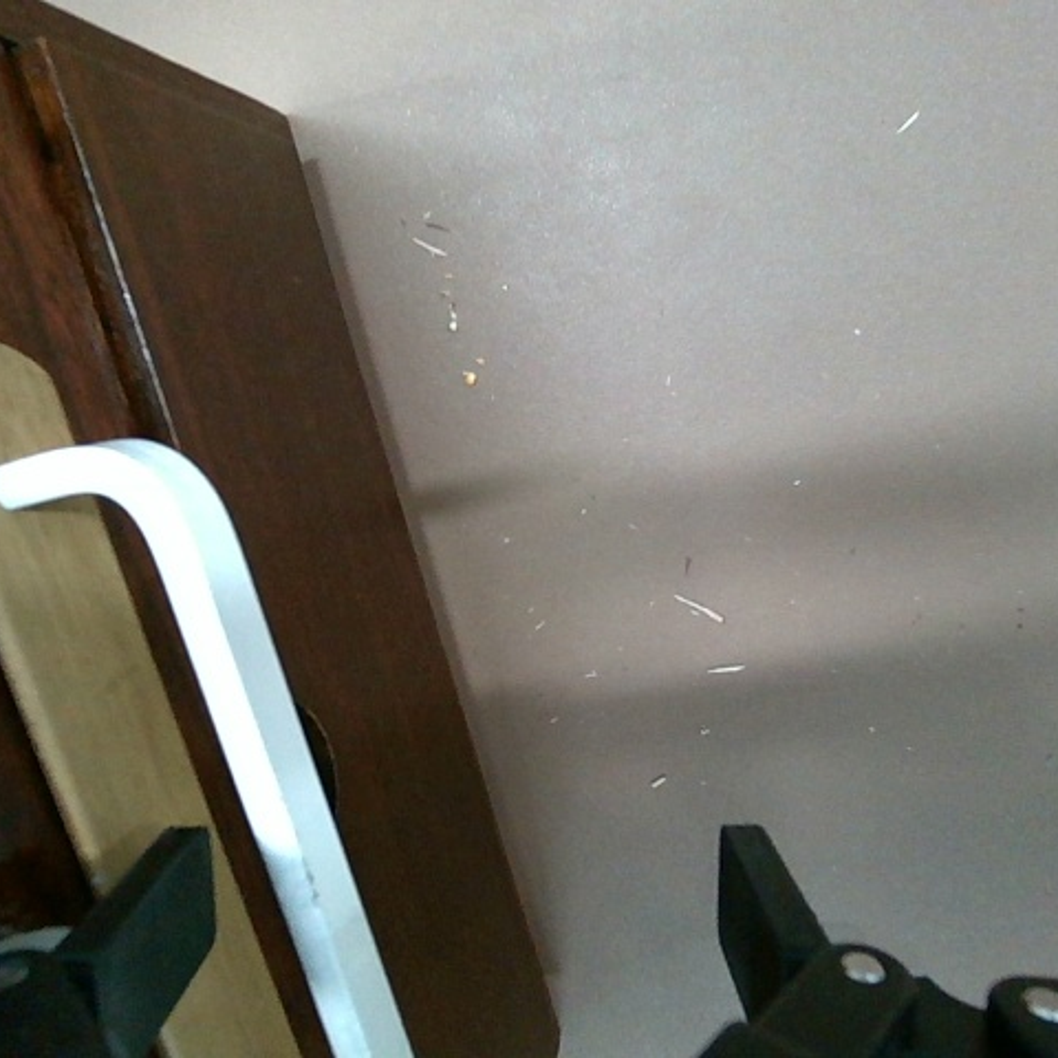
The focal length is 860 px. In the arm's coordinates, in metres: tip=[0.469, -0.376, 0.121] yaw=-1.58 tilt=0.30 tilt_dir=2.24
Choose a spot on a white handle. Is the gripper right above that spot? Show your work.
White handle: pixel (150, 479)
Where the gripper would land: (583, 620)
Offset right in the image: about -0.043 m
Offset up in the image: about 0.078 m
Image right, in the arm's axes = (cos(yaw), sin(yaw)) = (cos(-1.58), sin(-1.58)) = (-0.009, -1.000)
Image up, in the arm's axes = (-sin(yaw), cos(yaw)) = (1.000, -0.009)
Move = offset right * image right + offset up * image up = -0.043 * (-0.009, -1.000) + 0.078 * (1.000, -0.009) = (0.078, 0.042) m
Target = tip + move = (0.469, -0.376) + (0.078, 0.042) = (0.547, -0.334) m
Distance to move = sqrt(0.078^2 + 0.042^2) = 0.089 m
Lined up (within 0.02 m)? 0.089 >= 0.02, so no
